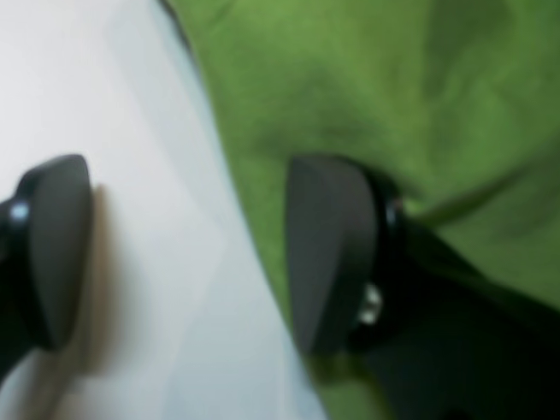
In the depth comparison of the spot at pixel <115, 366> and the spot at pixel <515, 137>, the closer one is the spot at pixel <115, 366>.
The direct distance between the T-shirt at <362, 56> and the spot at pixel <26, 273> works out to 0.080 m.
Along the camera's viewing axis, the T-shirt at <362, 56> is 0.104 m out.
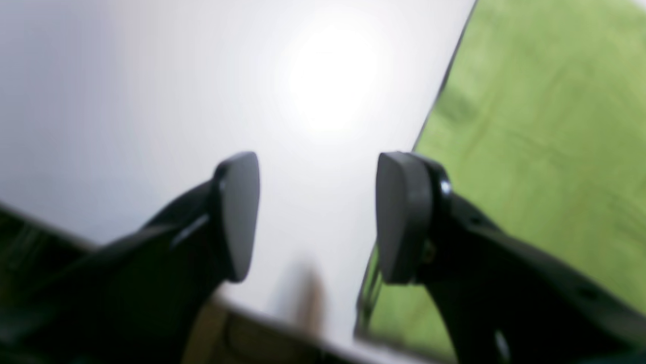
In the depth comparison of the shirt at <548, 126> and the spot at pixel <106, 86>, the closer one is the spot at pixel <106, 86>.
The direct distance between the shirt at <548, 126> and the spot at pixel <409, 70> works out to 0.108 m.
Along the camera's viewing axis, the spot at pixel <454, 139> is 0.207 m out.
